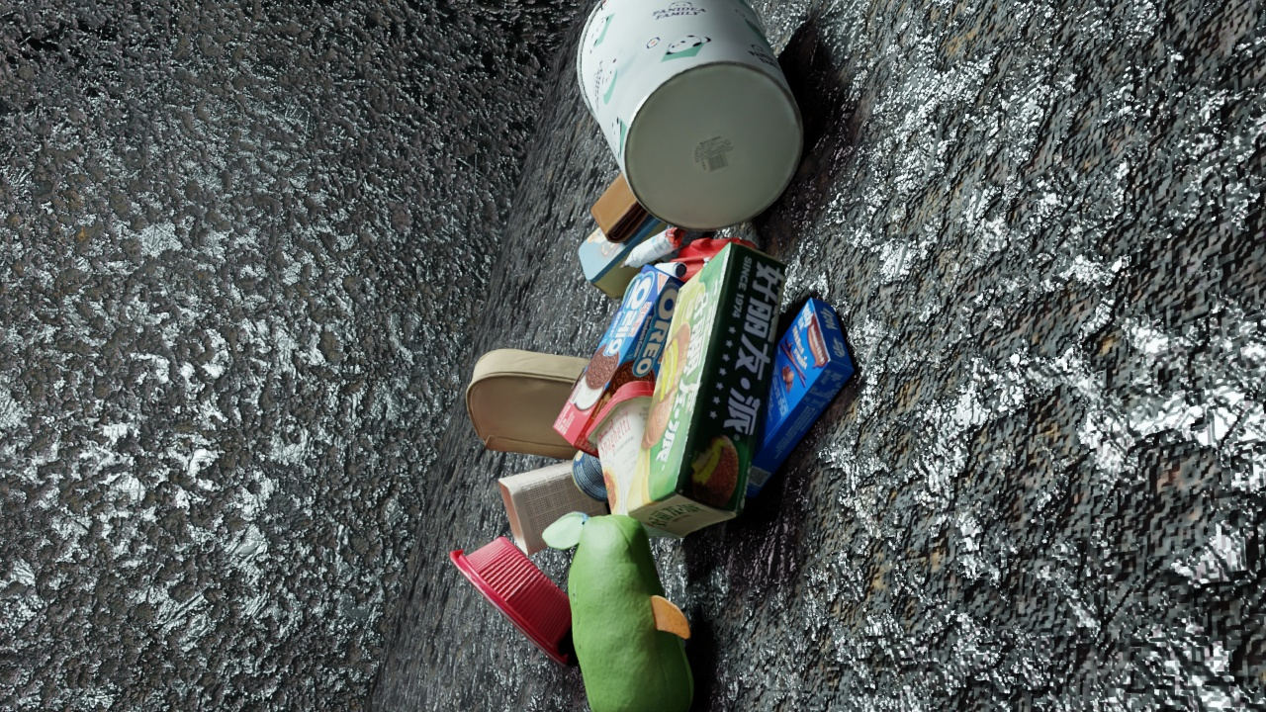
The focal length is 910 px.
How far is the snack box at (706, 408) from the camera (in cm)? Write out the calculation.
Edges: (747, 246), (676, 536)
Physical span ≈ 26.2 cm
Apparent span = √((747 - 676)² + (536 - 246)²) = 299 px
Depth = focal length · physical span / apparent span = 910 · 26.2 / 299 = 79.7 cm
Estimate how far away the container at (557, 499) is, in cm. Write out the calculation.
Edges: (520, 550), (603, 502)
Physical span ≈ 11.9 cm
Apparent span = √((603 - 520)² + (550 - 502)²) = 96 px
Depth = focal length · physical span / apparent span = 910 · 11.9 / 96 = 112.8 cm
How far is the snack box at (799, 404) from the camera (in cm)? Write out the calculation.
Edges: (847, 347), (747, 494)
Physical span ≈ 14.9 cm
Apparent span = √((847 - 747)² + (494 - 347)²) = 178 px
Depth = focal length · physical span / apparent span = 910 · 14.9 / 178 = 76.2 cm
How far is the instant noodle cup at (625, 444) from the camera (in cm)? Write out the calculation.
Edges: (622, 385), (651, 536)
Physical span ≈ 14.9 cm
Apparent span = √((651 - 622)² + (536 - 385)²) = 154 px
Depth = focal length · physical span / apparent span = 910 · 14.9 / 154 = 88.0 cm
